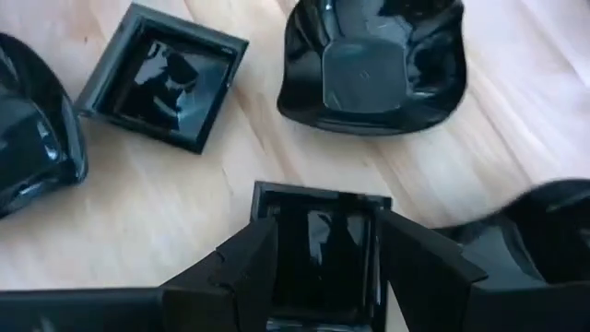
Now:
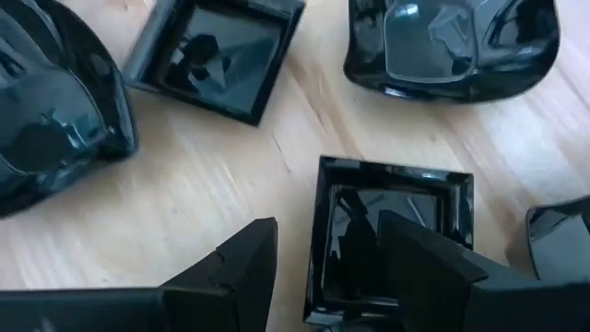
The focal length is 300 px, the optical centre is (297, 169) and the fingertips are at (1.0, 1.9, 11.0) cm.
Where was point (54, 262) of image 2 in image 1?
[8, 279]
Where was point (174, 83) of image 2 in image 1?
[128, 112]
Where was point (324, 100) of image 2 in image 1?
[267, 128]
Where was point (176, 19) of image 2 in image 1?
[131, 53]
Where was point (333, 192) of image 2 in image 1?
[269, 213]
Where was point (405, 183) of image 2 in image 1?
[334, 205]
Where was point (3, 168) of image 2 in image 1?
out of view
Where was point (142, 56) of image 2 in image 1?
[99, 87]
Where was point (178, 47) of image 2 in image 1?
[133, 79]
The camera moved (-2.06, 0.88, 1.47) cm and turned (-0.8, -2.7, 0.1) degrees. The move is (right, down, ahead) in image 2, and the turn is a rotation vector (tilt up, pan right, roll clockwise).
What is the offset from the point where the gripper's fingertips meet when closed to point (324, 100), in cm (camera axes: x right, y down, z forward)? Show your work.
In image 1: (267, 128)
Lens distortion: small
Corrected for the turn = (267, 128) rotated by (0.8, 2.7, -0.1) degrees = (281, 124)
Disparity in x = 281 - 324 = -43 px
Pixels from centre = 281 - 297 = -16 px
Depth = (focal length × move right - pixels from centre × move ahead) / disparity = (300 × (-2.06) - (-16) × 1.47) / (-43) = (-618 - (-23.52)) / (-43) = -594.48 / (-43) = 13.8 cm
Right of the camera = (x - centre x) × depth / focal length = (324 - 297) × 13.8 / 300 = 1.2 cm
Down from the camera = (y - centre y) × depth / focal length = (100 - 169) × 13.8 / 300 = -3.2 cm
From the fingertips = (right, down, depth) - fingertips = (1.2, -3.2, 13.8) - (1.0, 1.9, 11.0) = (0.2, -5.1, 2.8) cm
Between the fingers? no
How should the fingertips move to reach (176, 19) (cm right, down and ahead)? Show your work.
In image 1: (131, 53)
Lens distortion: small
Corrected for the turn = (131, 53) rotated by (0.8, 2.7, -0.1) degrees = (148, 51)
Disparity in y = 51 - 19 = 32 px
Pixels from centre = 51 - 169 = -118 px
Depth = (focal length × move down - pixels from centre × move ahead) / disparity = (300 × 0.88 - (-118) × 1.47) / 32 = (264 - (-173.46)) / 32 = 437.46 / 32 = 13.7 cm
Right of the camera = (x - centre x) × depth / focal length = (176 - 297) × 13.7 / 300 = -5.5 cm
Down from the camera = (y - centre y) × depth / focal length = (19 - 169) × 13.7 / 300 = -6.8 cm
From the fingertips = (right, down, depth) - fingertips = (-5.5, -6.8, 13.7) - (1.0, 1.9, 11.0) = (-6.5, -8.7, 2.7) cm
Between the fingers? no
